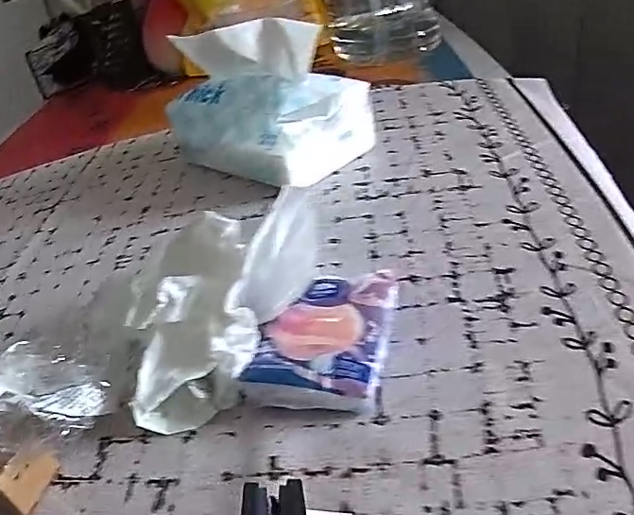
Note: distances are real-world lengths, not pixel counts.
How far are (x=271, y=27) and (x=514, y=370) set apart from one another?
0.29m

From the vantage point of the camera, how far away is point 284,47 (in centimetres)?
39.0

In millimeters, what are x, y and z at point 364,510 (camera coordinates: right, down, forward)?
(18, 89, 191)

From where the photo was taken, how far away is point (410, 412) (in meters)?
0.22

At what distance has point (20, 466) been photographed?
0.21 m

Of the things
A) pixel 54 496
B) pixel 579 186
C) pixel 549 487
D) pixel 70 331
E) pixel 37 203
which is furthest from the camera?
pixel 37 203

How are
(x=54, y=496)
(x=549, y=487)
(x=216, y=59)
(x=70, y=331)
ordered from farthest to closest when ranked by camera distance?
(x=216, y=59), (x=70, y=331), (x=54, y=496), (x=549, y=487)

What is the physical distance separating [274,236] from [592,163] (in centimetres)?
27.4

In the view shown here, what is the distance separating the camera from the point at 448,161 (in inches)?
15.62

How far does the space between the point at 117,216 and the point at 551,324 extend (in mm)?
319

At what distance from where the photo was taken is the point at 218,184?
1.422 ft

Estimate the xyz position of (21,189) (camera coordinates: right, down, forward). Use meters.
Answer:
(-0.302, -0.079, 0.544)

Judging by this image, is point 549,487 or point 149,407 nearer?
point 549,487

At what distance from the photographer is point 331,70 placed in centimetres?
63.3

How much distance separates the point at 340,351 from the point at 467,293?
0.276 ft

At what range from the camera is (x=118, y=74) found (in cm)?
82.5

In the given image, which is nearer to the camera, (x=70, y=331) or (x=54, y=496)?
(x=54, y=496)

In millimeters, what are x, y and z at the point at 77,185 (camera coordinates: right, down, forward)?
(-219, -72, 505)

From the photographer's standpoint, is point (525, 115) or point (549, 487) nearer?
point (549, 487)

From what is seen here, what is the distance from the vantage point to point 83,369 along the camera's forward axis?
233 mm

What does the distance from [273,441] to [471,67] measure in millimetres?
477

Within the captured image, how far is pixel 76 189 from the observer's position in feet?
1.63

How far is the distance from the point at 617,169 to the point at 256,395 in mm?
694
